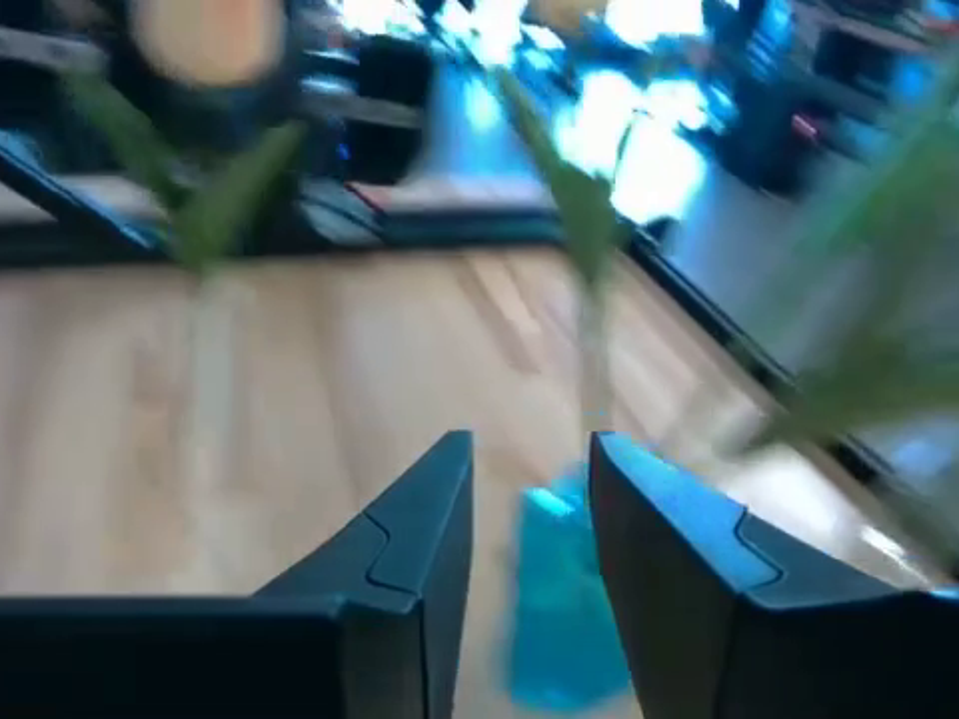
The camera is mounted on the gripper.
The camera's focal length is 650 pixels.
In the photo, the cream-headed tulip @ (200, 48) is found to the left of the gripper.
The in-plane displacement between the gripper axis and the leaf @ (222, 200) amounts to 4 in left and 1 in up.
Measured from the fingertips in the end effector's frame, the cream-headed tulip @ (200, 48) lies 4 in left, 3 in up and 6 in forward.
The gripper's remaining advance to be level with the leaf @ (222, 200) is 5 in.
